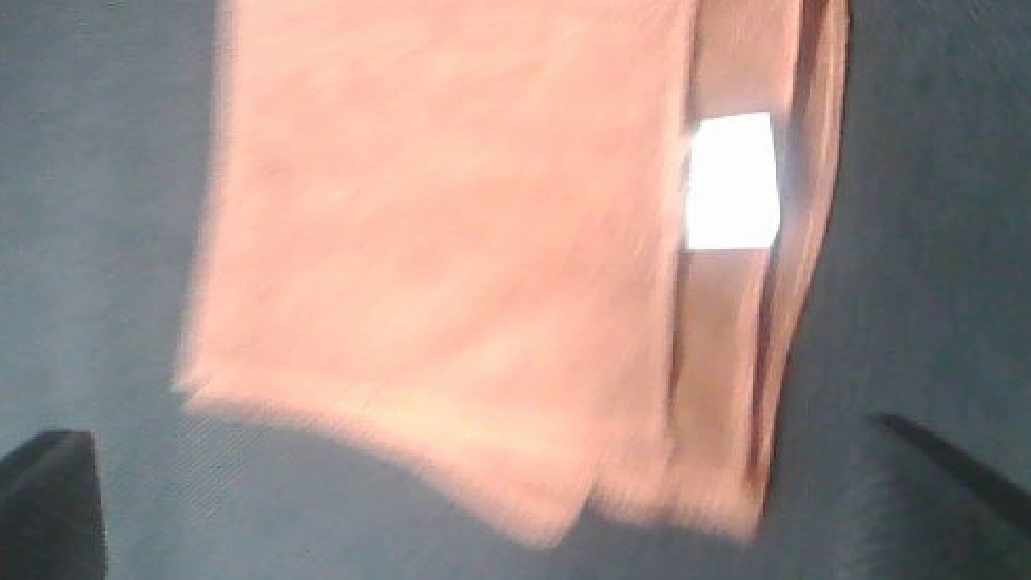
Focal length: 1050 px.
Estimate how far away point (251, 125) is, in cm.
30.6
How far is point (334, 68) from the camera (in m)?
0.294
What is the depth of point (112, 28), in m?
0.351
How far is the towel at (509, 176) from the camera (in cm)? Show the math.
True span ≈ 17.2 cm
Edges: (214, 142), (825, 213)
Apparent span = √((825 − 214)² + (213 − 142)²) = 615 px
Depth = focal length × true span ÷ apparent span = 1050 × 17.2 ÷ 615 = 29.4 cm
